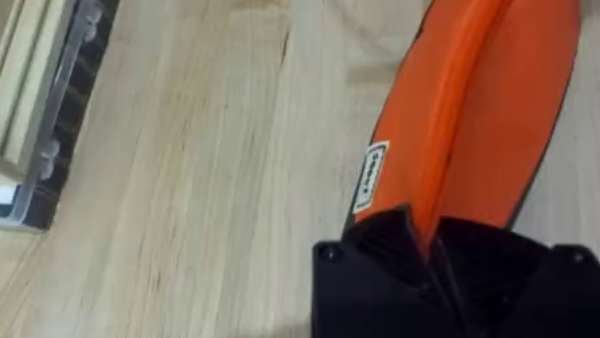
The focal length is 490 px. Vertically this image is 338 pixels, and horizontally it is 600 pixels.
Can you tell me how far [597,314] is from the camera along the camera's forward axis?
111 mm

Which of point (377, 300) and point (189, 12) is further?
point (189, 12)

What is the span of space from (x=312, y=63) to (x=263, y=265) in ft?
0.460

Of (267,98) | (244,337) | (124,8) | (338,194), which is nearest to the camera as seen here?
(244,337)

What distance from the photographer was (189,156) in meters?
0.326

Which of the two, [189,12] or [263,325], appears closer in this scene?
[263,325]

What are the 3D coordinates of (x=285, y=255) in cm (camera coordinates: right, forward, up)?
(-0.8, 28.9, -5.1)

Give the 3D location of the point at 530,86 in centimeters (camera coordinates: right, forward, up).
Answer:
(11.1, 23.8, 3.9)

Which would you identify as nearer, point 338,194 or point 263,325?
point 263,325

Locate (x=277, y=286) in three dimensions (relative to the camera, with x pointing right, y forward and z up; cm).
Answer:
(-1.3, 28.3, -6.8)

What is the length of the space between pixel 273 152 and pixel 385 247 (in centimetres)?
17.9

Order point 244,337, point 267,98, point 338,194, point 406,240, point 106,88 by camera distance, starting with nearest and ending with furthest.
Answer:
point 406,240
point 244,337
point 338,194
point 267,98
point 106,88

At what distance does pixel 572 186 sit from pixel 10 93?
0.337 meters

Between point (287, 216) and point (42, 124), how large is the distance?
0.167 meters

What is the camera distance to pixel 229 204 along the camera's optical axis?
30.8 cm

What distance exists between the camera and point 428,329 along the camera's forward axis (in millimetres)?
108

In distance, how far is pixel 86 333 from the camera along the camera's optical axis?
0.292m

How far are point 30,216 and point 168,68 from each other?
13.6 centimetres

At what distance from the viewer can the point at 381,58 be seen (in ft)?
1.077

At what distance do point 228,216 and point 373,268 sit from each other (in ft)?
0.601

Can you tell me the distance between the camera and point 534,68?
0.237m

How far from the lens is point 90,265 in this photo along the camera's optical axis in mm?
308

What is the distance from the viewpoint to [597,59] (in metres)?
0.302
